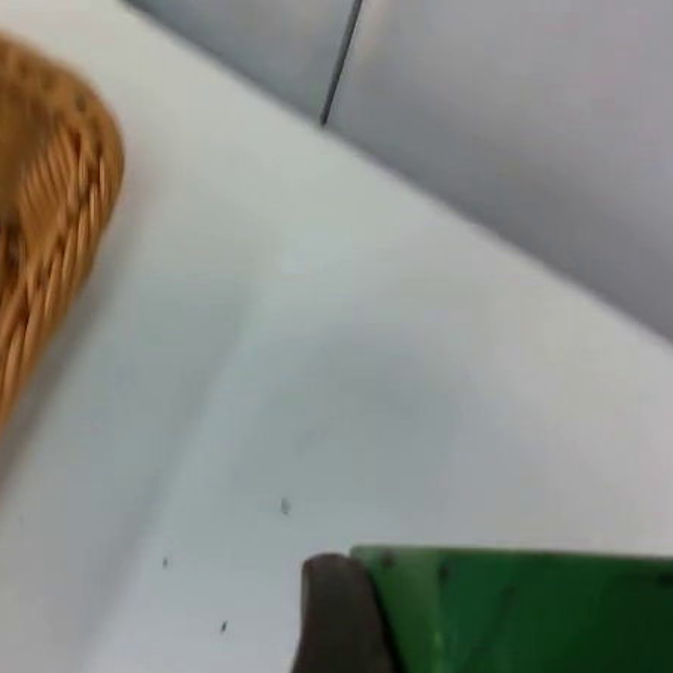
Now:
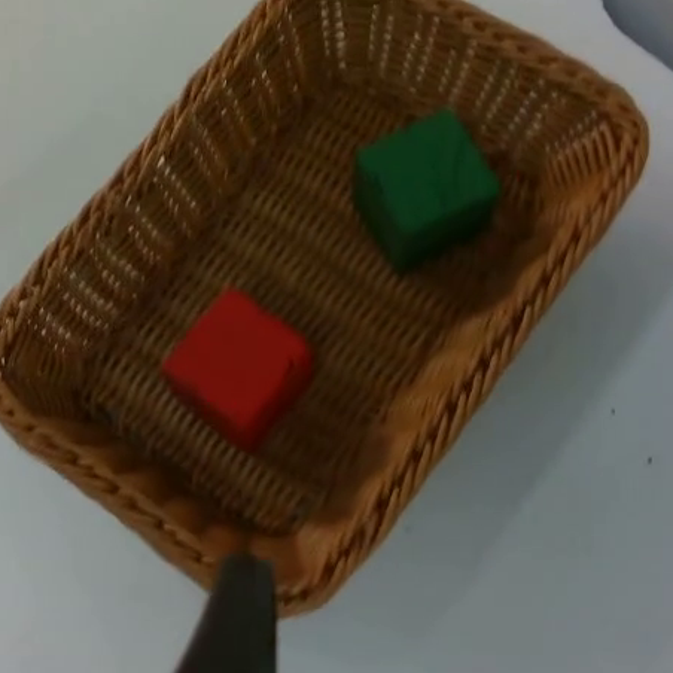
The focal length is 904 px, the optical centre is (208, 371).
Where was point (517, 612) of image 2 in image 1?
out of view
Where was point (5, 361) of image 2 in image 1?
out of view
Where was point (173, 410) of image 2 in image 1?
out of view
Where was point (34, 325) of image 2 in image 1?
out of view
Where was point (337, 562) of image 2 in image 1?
out of view
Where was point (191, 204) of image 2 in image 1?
out of view
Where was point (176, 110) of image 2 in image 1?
out of view
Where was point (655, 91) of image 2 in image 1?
[182, 82]
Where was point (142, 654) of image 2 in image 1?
out of view
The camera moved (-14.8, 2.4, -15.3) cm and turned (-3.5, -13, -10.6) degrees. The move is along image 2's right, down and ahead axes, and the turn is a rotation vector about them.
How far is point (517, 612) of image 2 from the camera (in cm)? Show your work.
Same point in image 1: out of view, so can't triangulate
Estimated depth ≈ 41.2 cm
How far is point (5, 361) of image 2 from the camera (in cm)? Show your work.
Same point in image 1: out of view, so can't triangulate
Estimated depth ≈ 41.1 cm
